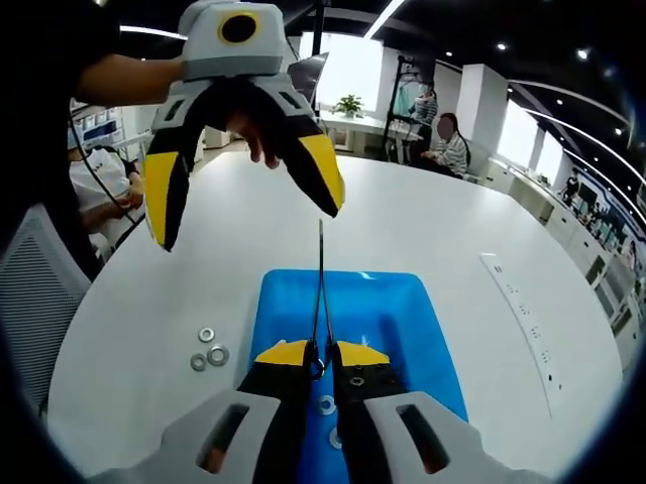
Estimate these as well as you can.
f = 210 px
(1) What's the z-distance of pixel (363,324) from the camera? Measure in centimetres. No need to be exact.
Solution: 18
(2) What's the z-distance of pixel (451,338) from the camera? Measure in centimetres. No need to be exact.
Solution: 17
(3) What's the z-distance of pixel (434,117) from the camera? Measure in centimetres. No need to be exact.
Solution: 160
(4) What's the z-distance of pixel (437,185) from the camera? Measure in centimetres. No need to be exact.
Solution: 54
